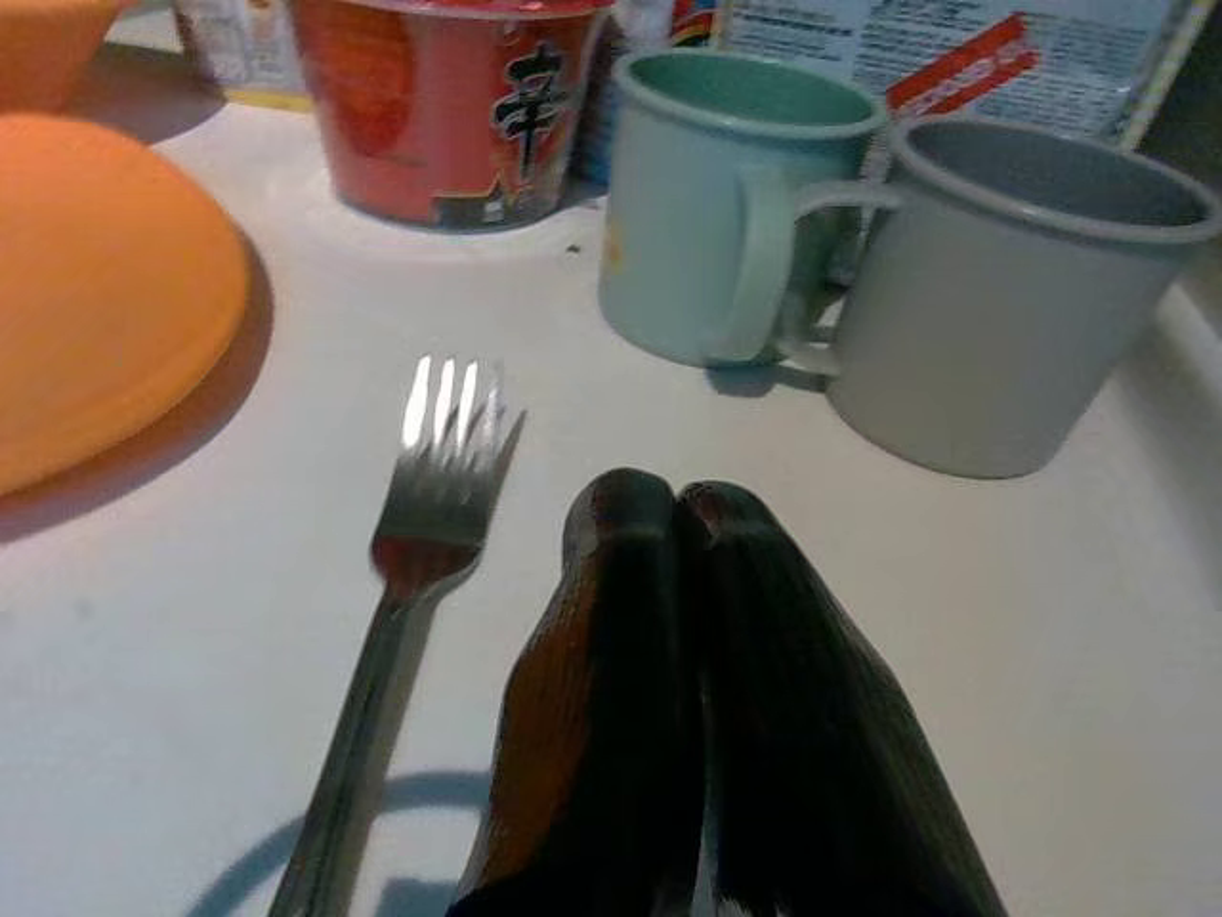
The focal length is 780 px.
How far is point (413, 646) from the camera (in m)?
0.163
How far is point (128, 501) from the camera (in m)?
0.185
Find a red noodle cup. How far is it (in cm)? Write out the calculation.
Location: (453, 100)
Opposite edges: (316, 114), (579, 114)
Size in the image = 579 - 316 = 263 px
True size ~ 10.4 cm
Distance = focal length * true size / size in the image = 780 * 10.4 / 263 = 30.8 cm
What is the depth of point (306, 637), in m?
0.162
